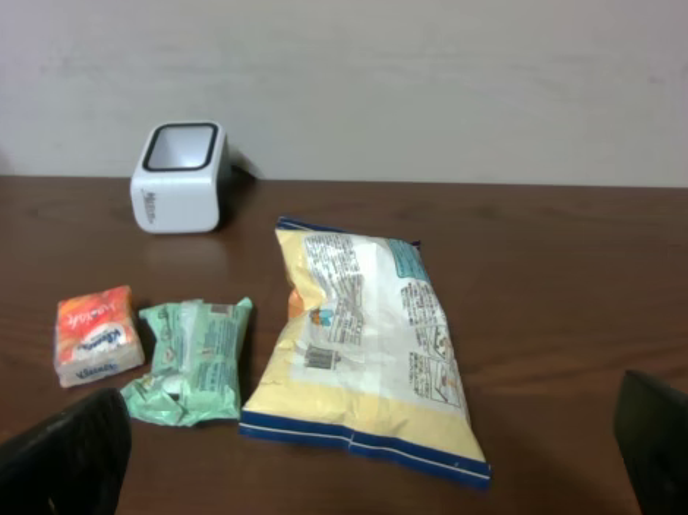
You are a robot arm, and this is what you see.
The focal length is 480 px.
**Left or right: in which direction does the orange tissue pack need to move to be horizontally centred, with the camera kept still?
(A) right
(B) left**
A

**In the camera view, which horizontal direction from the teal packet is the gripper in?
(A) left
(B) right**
B

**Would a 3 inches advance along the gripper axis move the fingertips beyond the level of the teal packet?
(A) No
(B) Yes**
A

